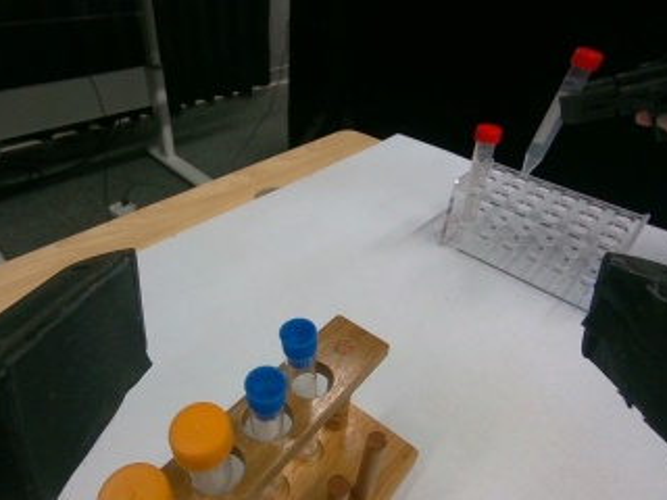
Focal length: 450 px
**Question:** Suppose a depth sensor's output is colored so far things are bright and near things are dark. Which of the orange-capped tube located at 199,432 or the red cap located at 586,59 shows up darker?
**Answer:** the orange-capped tube

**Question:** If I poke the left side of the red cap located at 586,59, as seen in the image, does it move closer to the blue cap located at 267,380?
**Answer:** no

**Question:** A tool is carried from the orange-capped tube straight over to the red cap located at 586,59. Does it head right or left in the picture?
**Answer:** right

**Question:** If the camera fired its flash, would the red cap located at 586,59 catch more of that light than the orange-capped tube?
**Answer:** no

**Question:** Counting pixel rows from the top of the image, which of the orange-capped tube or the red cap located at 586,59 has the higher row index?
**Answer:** the orange-capped tube

